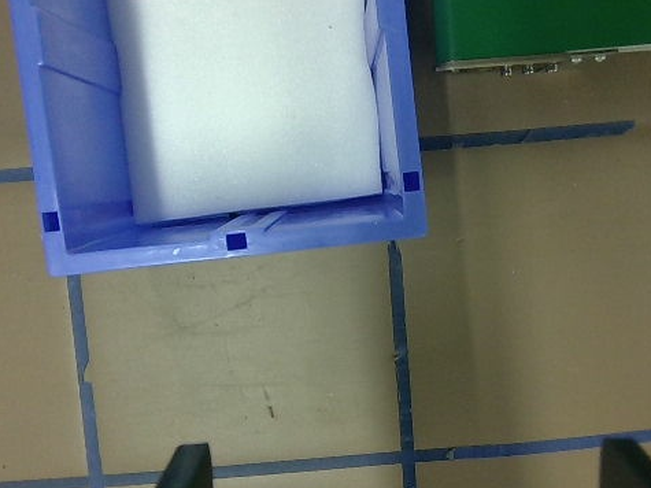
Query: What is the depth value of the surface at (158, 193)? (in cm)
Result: 43.5 cm from the camera.
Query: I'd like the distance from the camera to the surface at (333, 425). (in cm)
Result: Depth: 48.7 cm.
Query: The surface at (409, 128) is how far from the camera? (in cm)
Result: Depth: 32.6 cm.
